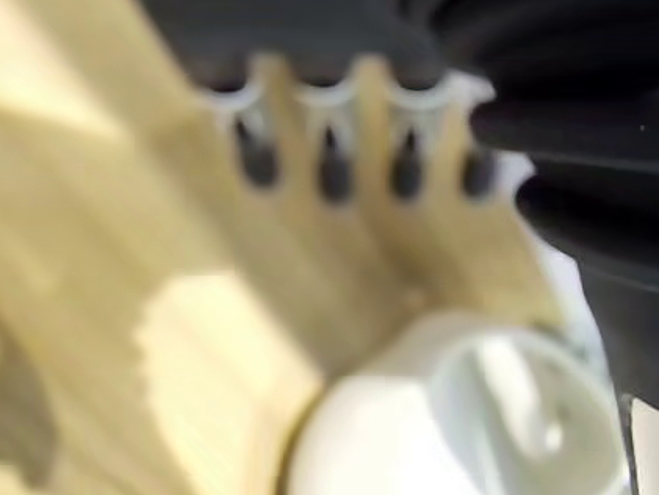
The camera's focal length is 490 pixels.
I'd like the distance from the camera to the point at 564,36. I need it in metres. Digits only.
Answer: 0.064
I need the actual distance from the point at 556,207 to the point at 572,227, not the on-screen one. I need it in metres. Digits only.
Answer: 0.005
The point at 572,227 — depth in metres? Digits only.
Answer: 0.076
